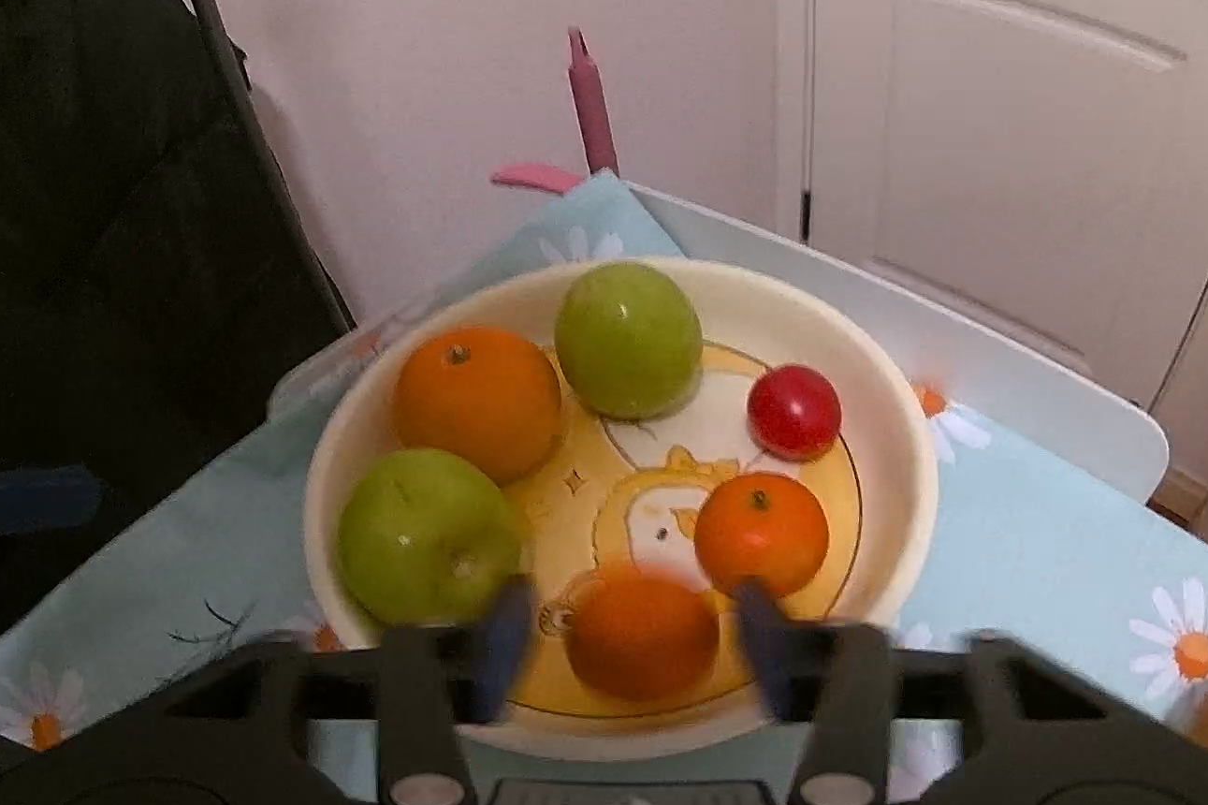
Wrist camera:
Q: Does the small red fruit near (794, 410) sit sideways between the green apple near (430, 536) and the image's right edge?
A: Yes.
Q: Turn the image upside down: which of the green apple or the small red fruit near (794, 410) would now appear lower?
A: The small red fruit.
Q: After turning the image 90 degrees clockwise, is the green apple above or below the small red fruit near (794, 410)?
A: Above.
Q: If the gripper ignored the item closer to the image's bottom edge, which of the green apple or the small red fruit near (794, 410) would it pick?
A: The small red fruit.
